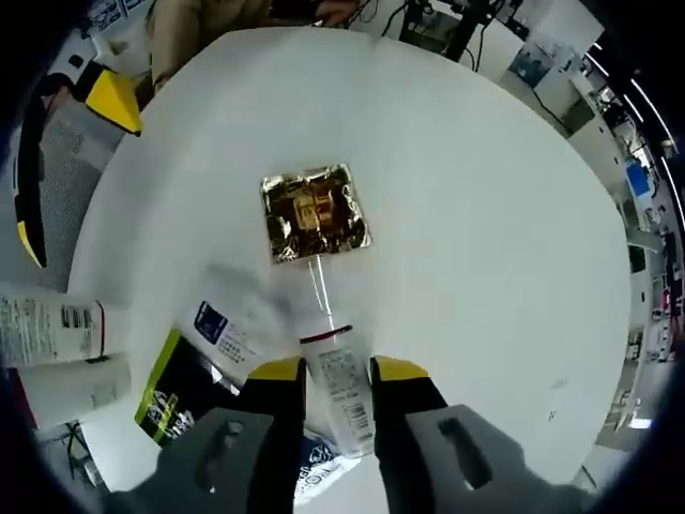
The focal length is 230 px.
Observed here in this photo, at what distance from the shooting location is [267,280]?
13.2cm

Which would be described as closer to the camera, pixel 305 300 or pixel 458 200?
pixel 305 300

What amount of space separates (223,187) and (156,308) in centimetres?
10.2

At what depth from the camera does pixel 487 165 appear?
17.1 cm

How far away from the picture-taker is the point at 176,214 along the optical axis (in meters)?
0.135

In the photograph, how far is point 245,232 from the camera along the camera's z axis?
0.137 metres

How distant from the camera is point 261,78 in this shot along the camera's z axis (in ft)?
0.564

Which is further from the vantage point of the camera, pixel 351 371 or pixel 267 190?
pixel 267 190

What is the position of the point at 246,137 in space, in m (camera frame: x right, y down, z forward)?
(-0.076, -0.096, 0.153)

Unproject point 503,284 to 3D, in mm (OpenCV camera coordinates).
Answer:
(131, 22, 146)

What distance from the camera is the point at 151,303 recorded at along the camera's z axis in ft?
0.392

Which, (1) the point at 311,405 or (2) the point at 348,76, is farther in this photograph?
(2) the point at 348,76

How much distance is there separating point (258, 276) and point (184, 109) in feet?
0.675

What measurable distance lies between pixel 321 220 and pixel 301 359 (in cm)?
8.4

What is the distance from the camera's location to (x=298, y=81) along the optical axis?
0.173m

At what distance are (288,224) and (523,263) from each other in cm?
19.9

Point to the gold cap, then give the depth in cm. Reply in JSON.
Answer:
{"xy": [315, 212], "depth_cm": 14.3}

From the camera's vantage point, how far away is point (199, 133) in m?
0.152
